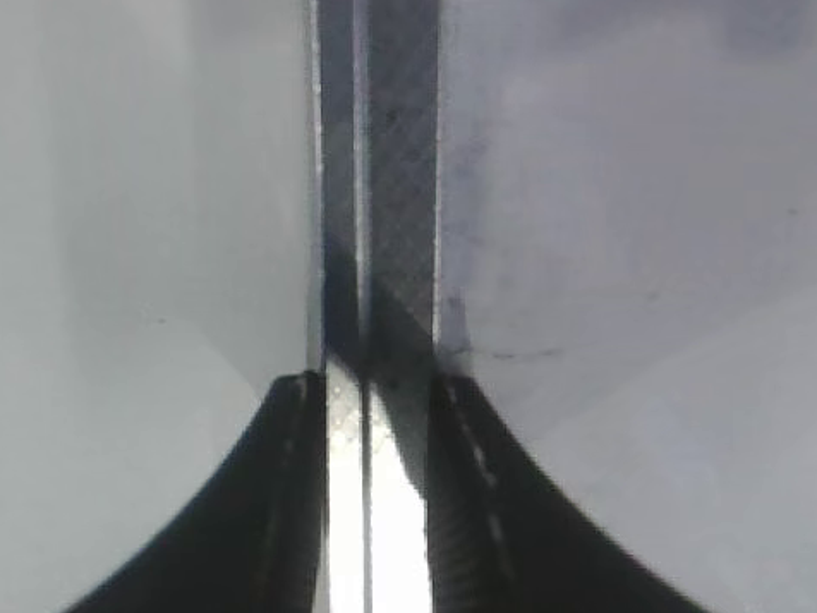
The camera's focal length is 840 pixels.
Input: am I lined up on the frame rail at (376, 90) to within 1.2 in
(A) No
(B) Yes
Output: A
